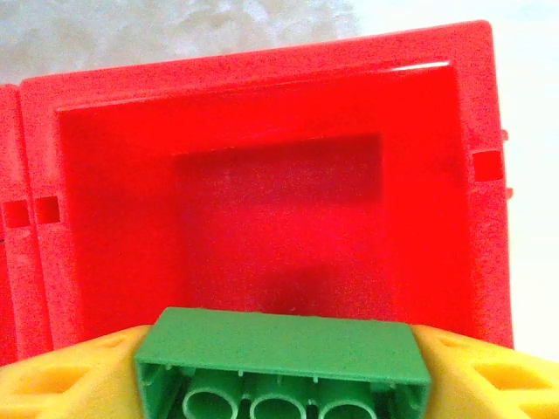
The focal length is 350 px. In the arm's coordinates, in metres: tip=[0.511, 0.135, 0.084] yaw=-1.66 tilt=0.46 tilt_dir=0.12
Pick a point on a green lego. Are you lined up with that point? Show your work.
Green lego: at (279, 345)
Spot straight below the gripper: (281, 342)
Gap right in the picture ≈ 0.001 m
Gap up in the picture ≈ 0.007 m
Picture right, in the arm's axes = (cos(yaw), sin(yaw)) = (cos(-1.66), sin(-1.66)) = (-0.089, -0.996)
Picture up, in the arm's axes = (-sin(yaw), cos(yaw)) = (0.996, -0.089)
Move = gap right × picture right + gap up × picture up = 0.001 × (-0.089, -0.996) + 0.007 × (0.996, -0.089) = (0.007, -0.002) m
Goal = tip + move = (0.511, 0.135) + (0.007, -0.002) = (0.518, 0.133) m
Distance to move = √(0.007² + (-0.002)²) = 0.007 m
Lined up (within 0.02 m)? 0.007 < 0.02, so yes
